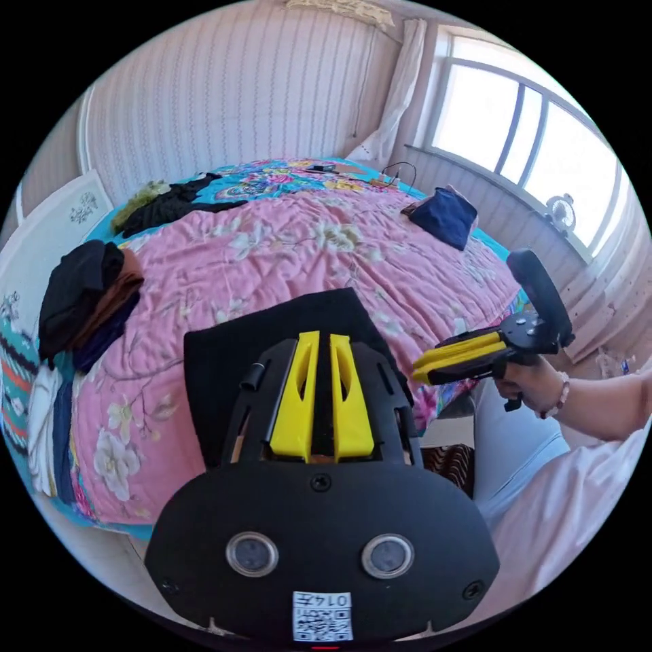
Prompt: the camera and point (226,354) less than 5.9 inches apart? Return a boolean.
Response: False

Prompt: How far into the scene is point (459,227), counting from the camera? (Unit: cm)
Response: 61 centimeters

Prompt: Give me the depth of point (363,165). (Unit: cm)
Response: 145 centimeters

